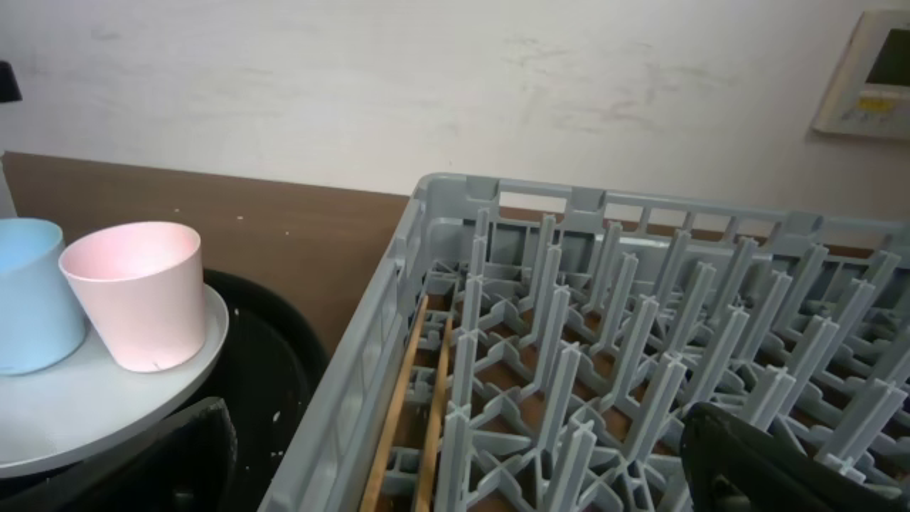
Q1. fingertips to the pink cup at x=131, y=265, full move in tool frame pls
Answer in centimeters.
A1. 22.5 centimeters to the left, then 6.9 centimeters down, then 21.5 centimeters forward.

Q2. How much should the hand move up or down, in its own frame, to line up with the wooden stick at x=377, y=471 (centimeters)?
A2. 13.8 centimeters down.

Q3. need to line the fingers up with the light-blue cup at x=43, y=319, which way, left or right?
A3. Left.

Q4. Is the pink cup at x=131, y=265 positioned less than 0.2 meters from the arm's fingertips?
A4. No.

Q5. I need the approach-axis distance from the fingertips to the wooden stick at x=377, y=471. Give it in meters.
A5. 0.105 meters.

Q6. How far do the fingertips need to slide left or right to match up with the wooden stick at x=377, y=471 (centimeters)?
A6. 4.0 centimeters to the left.

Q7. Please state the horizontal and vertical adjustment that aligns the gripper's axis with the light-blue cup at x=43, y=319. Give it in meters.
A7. 0.273 meters to the left, then 0.095 meters down.

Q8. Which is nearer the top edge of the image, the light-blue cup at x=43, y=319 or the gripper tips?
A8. The light-blue cup at x=43, y=319.

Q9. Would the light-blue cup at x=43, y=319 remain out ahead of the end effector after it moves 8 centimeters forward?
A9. Yes.

